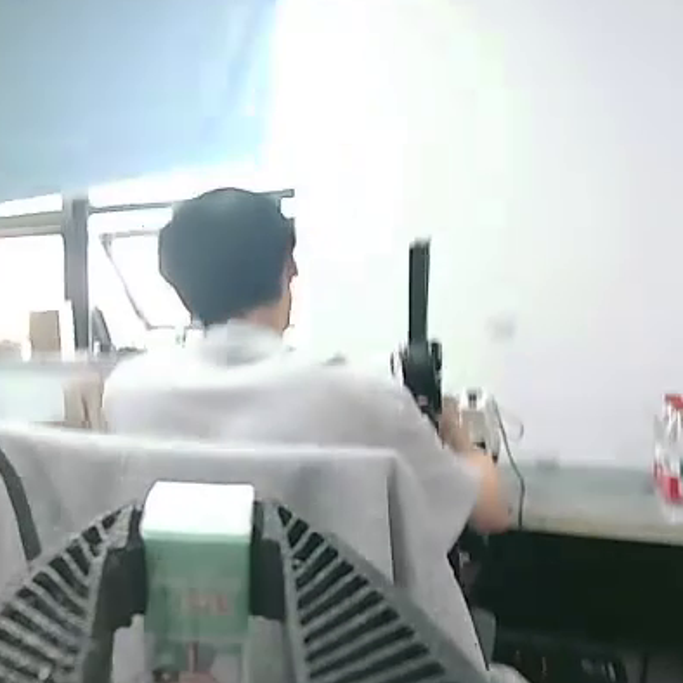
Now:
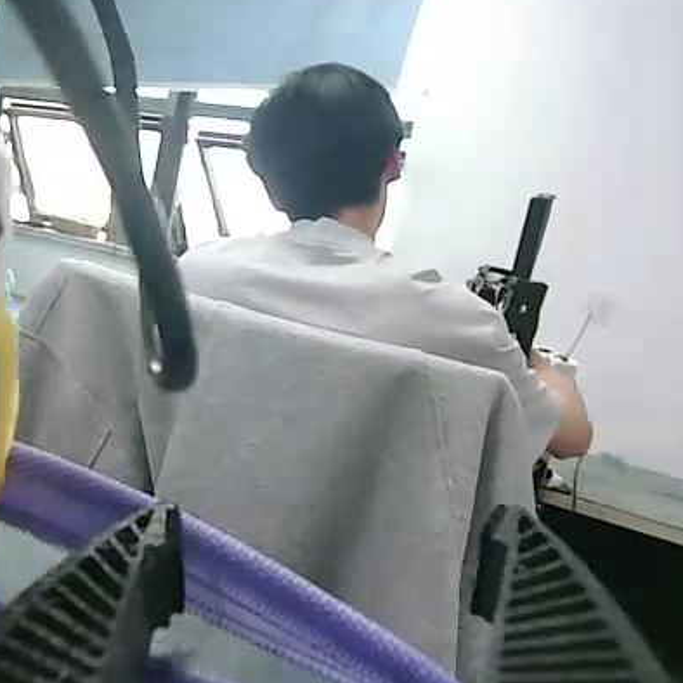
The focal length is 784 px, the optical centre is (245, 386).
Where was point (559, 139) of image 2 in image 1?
[425, 187]
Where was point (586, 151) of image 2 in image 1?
[452, 193]
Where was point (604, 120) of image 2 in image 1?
[460, 163]
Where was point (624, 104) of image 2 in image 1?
[474, 146]
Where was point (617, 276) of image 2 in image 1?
[507, 298]
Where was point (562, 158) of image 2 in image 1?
[432, 203]
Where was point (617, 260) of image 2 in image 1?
[503, 284]
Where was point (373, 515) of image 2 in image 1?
hidden
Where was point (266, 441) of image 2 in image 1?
hidden
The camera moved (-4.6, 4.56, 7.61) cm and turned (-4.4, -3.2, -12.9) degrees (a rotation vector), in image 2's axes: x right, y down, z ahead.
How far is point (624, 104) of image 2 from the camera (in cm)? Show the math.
In image 1: (474, 146)
Lens distortion: small
Without the rotation = (474, 146) rotated by (4.4, 3.2, 12.9) degrees = (586, 139)
Disparity in x = 586 − 624 = -38 px
Pixels from centre = 586 − 245 = 341 px
Depth = (focal length × move right − pixels from centre × move ahead) ÷ disparity = (784 × (-4.6) − 341 × 7.61) ÷ (-38) = (-3606.4 − 2595.01) ÷ (-38) = -6201.41 ÷ (-38) = 163.2 cm
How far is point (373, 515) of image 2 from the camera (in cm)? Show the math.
In image 1: hidden, so can't triangulate
Depth ≈ 64.6 cm
